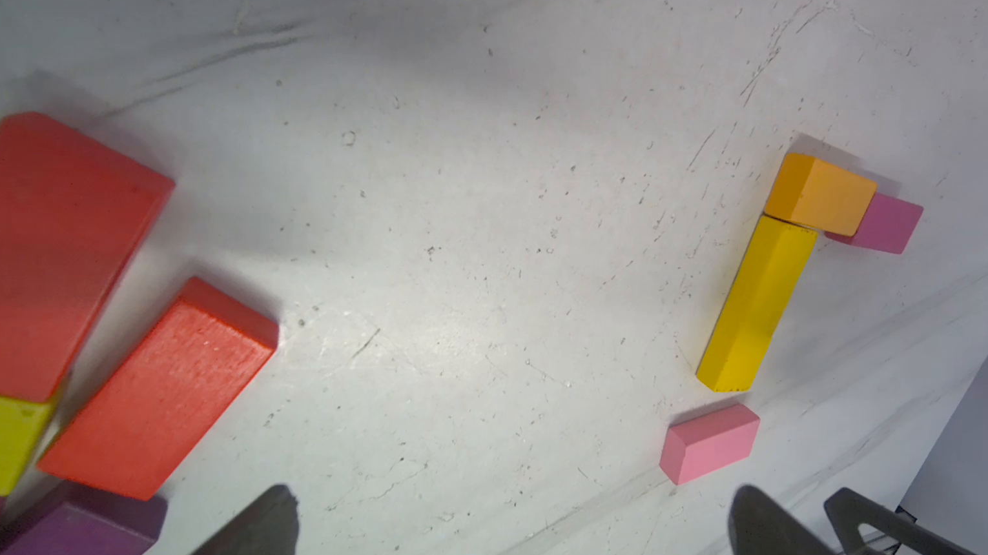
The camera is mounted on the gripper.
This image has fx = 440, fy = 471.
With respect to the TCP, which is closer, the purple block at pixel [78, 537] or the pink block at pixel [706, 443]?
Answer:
the purple block
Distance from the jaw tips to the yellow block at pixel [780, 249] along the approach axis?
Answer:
5.2 inches
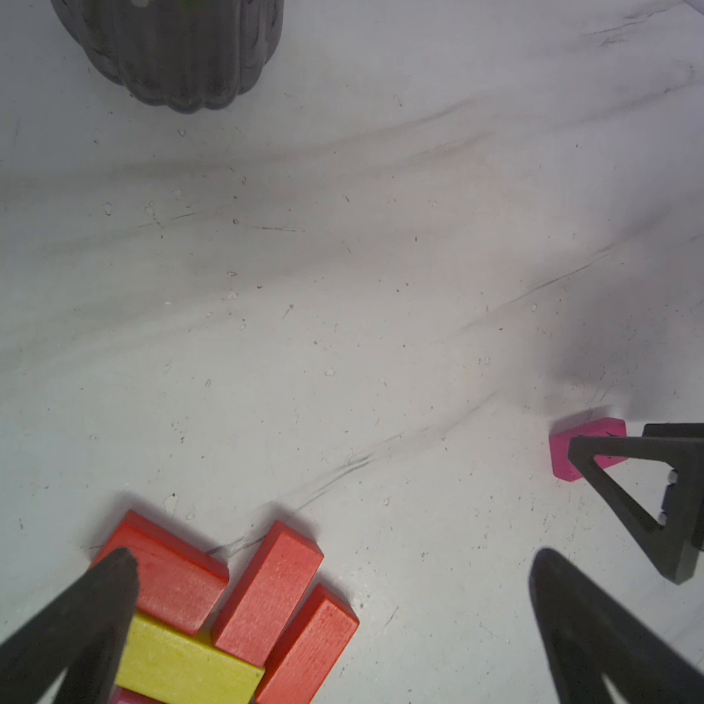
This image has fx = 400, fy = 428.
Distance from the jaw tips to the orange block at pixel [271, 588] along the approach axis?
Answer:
2.7 inches
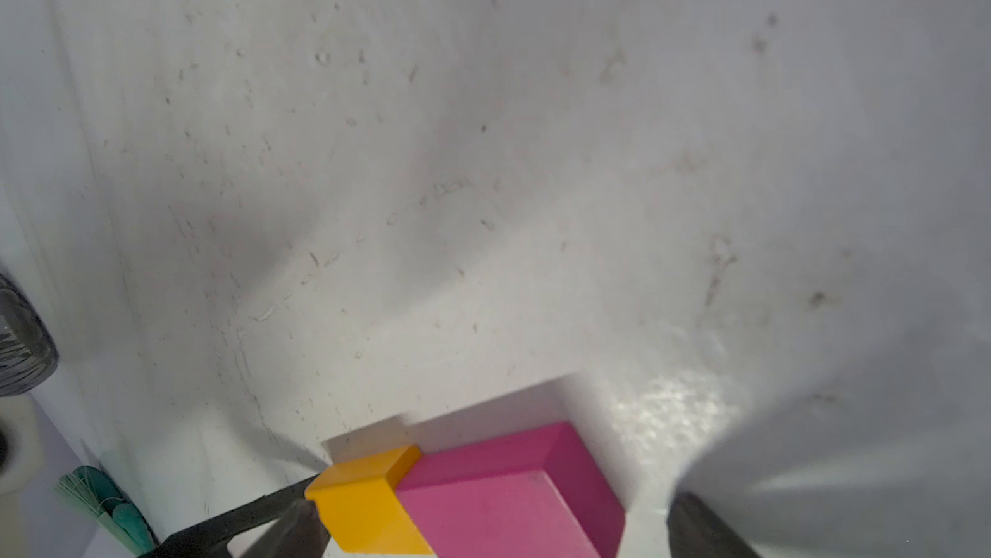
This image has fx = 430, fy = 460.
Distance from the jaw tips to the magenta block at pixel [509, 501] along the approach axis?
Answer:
0.3 inches
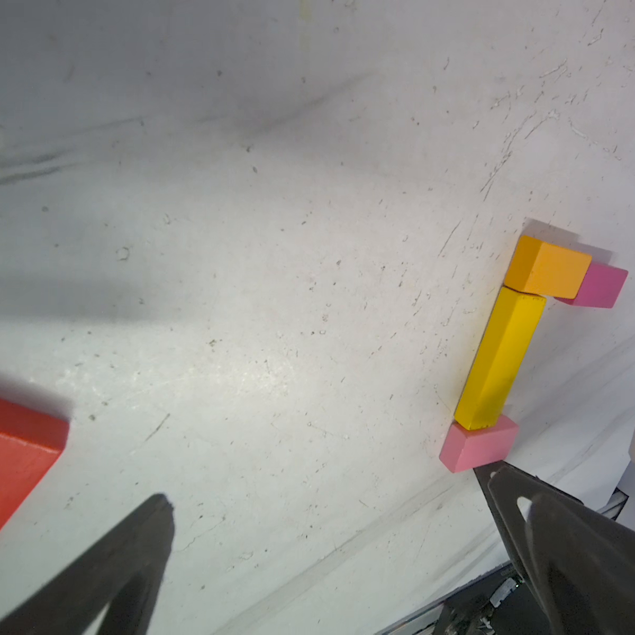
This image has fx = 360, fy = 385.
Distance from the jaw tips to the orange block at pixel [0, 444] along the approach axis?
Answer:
0.7 inches
